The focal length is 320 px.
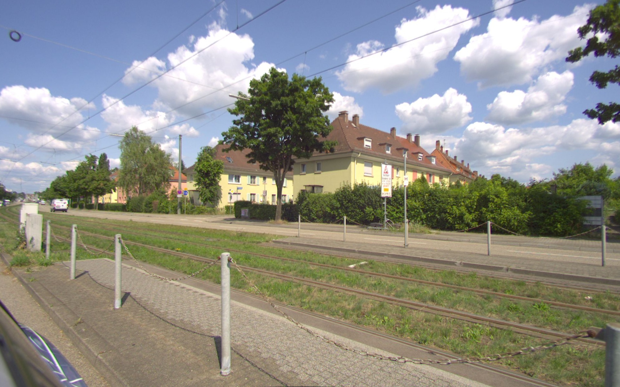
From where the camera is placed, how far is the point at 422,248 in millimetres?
11916

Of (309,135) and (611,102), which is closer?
(611,102)

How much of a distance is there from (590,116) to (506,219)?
19.1 feet

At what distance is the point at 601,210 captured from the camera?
15.6m

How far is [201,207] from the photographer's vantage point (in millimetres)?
43681

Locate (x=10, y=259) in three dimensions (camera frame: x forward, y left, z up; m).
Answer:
(7.82, 7.15, -1.59)

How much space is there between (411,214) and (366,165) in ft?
42.4

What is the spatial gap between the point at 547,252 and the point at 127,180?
5993 cm

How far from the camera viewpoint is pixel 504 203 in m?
17.6

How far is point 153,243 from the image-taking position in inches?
498

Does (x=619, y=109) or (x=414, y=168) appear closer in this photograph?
(x=619, y=109)

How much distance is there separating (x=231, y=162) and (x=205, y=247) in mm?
39459

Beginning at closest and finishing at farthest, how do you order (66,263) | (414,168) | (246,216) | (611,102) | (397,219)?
(66,263), (611,102), (397,219), (246,216), (414,168)

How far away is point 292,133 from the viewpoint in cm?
2367

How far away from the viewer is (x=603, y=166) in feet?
135

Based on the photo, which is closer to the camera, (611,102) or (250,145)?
(611,102)

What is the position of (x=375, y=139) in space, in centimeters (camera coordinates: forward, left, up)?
(3890, -852, 620)

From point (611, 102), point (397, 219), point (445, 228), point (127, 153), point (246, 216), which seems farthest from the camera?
point (127, 153)

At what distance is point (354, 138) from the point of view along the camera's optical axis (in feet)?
114

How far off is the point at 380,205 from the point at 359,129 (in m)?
17.6

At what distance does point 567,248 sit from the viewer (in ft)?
42.4

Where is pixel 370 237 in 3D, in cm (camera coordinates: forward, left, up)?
(1815, -367, -247)

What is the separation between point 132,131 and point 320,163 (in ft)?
138
